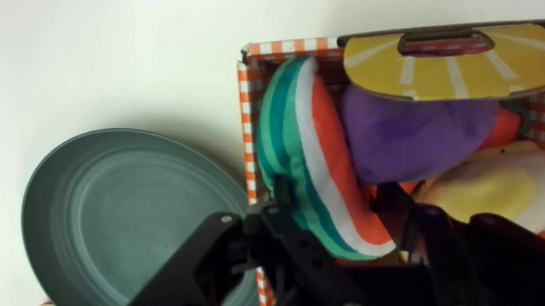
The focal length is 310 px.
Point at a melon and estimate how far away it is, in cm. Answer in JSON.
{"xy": [298, 140], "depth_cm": 13.6}
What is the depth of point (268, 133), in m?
0.145
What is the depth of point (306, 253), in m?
0.092
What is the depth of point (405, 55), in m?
0.131
